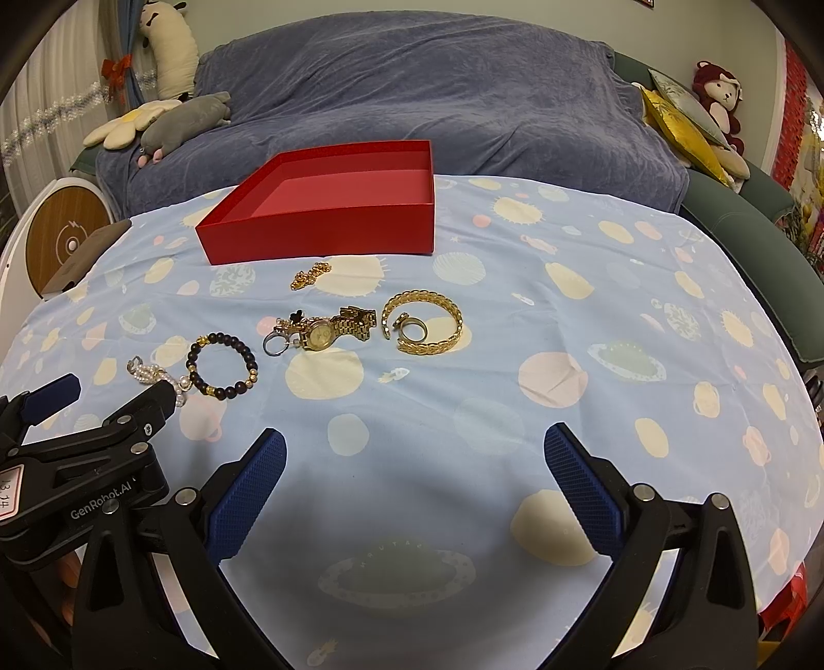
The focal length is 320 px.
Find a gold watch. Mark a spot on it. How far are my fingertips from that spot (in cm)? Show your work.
Where the fingertips would meet: pixel (414, 422), depth ≈ 12.9 cm
Gold watch: pixel (335, 330), depth ≈ 21.8 cm
Forward = object depth - fingertip depth = 21.8 - 12.9 = 8.9 cm
Right of the fingertips ≈ -5.5 cm
Down from the fingertips ≈ -3.9 cm
Distance = sqrt(forward^2 + right^2 + down^2) = sqrt(8.9^2 + (-5.5)^2 + (-3.9)^2) = 11.2 cm
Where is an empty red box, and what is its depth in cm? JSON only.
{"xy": [320, 235], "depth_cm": 26.5}
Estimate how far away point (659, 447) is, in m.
0.152
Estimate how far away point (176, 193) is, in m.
0.779
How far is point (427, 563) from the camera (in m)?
0.123
